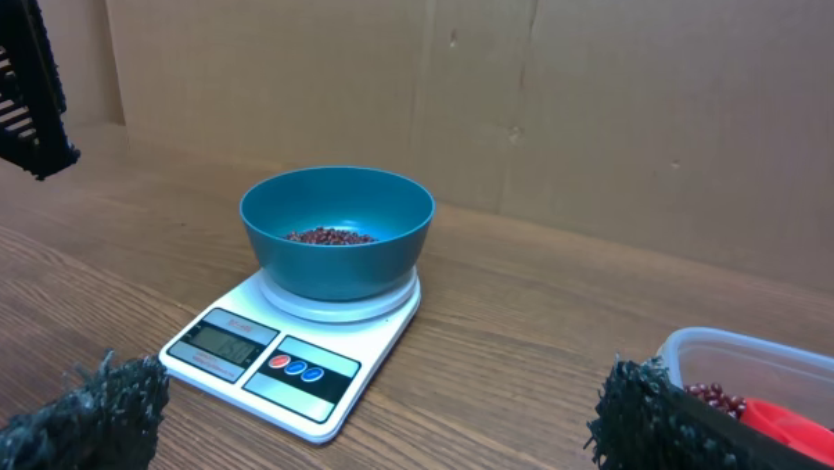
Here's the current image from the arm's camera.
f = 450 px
Give the lateral move that would center the gripper on the blue bowl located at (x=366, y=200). Give it in cm. Tell me briefly. -> 2.5 cm left to line up with the blue bowl.
Give the lateral move that would center the gripper on the white scale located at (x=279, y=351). Give it in cm. Tell me briefly. -> 8.4 cm left to line up with the white scale.
Give the lateral move that would center the gripper on the red scoop. Give it in cm. Tell me briefly. -> 23.2 cm right to line up with the red scoop.
